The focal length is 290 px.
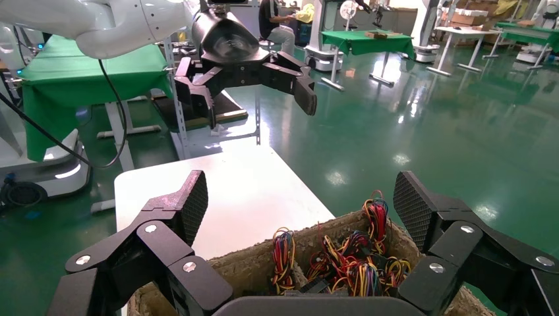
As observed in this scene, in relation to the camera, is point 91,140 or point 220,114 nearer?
point 220,114

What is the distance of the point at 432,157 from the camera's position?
235.1cm

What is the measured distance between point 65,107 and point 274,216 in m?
1.238

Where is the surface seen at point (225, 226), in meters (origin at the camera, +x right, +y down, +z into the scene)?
(-0.157, 0.182, 0.809)

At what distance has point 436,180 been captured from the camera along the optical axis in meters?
2.103

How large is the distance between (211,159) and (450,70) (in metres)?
4.722

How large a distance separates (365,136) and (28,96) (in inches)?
90.86

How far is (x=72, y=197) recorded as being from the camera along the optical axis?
5.871ft

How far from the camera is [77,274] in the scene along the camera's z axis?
0.256ft

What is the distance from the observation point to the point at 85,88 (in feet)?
4.108

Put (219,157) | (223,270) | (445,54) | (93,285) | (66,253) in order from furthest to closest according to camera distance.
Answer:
(445,54) → (66,253) → (219,157) → (223,270) → (93,285)

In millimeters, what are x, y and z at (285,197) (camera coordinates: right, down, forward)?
(11, 113, 911)

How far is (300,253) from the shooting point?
0.457 metres

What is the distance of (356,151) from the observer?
7.883 ft

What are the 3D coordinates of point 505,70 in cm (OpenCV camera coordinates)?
(356.2, -144.6, 453.4)

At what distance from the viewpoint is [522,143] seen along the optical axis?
258.1cm

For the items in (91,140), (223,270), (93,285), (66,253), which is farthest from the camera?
(91,140)

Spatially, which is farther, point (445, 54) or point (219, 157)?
point (445, 54)

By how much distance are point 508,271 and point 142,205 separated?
3.051ft

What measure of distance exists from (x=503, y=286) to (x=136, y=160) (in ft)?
7.688

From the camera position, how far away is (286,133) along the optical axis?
262.4 centimetres

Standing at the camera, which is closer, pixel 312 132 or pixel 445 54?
pixel 312 132

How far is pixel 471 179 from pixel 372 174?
743 millimetres
